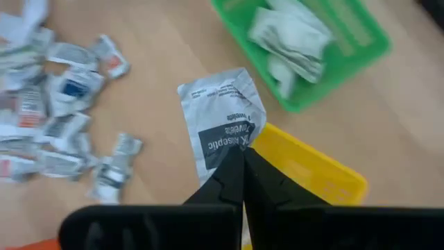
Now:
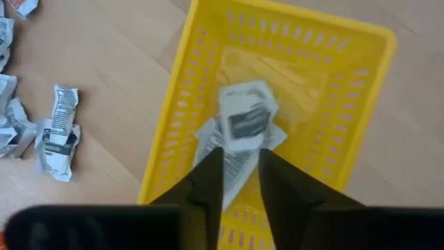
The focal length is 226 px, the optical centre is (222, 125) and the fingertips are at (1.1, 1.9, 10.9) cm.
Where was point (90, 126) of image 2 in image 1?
[139, 169]
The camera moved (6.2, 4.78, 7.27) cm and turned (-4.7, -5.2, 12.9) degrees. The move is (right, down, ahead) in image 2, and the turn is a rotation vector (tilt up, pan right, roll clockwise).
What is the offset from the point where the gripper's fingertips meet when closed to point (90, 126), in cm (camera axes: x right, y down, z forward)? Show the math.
In image 1: (139, 169)
Lens distortion: small
Corrected for the turn = (139, 169) rotated by (4.7, 5.2, -12.9) degrees = (172, 164)
Disparity in x = 172 − 90 = 82 px
Pixels from centre = 172 − 222 = -50 px
Depth = (focal length × move right − pixels from centre × move ahead) / disparity = (226 × 6.2 − (-50) × 7.27) / 82 = (1401.2 − (-363.5)) / 82 = 1764.7 / 82 = 21.5 cm
Right of the camera = (x − centre x) × depth / focal length = (90 − 222) × 21.5 / 226 = -12.6 cm
Down from the camera = (y − centre y) × depth / focal length = (126 − 125) × 21.5 / 226 = 0.1 cm
From the fingertips = (right, down, depth) − fingertips = (-12.6, 0.1, 21.5) − (1.1, 1.9, 10.9) = (-13.7, -1.8, 10.6) cm
Between the fingers? no
